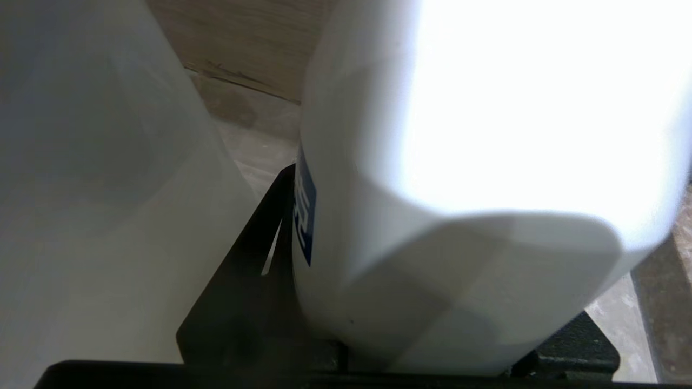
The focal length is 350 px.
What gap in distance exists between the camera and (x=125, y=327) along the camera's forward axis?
22.6cm

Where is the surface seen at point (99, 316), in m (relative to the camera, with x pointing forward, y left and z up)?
(0.221, 0.159, -0.078)

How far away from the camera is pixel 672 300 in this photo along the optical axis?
0.884 feet

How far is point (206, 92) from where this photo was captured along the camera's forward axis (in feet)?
1.253

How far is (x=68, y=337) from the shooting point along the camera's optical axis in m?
0.210

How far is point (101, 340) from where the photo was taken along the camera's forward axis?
0.220 m

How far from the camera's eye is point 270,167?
354mm

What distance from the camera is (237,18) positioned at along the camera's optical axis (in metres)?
0.328

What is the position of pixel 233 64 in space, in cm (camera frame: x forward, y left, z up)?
(37.2, 12.2, 14.2)

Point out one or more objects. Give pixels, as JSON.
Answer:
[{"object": "white bottle", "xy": [459, 216]}]

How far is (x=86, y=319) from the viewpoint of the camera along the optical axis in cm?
21.6
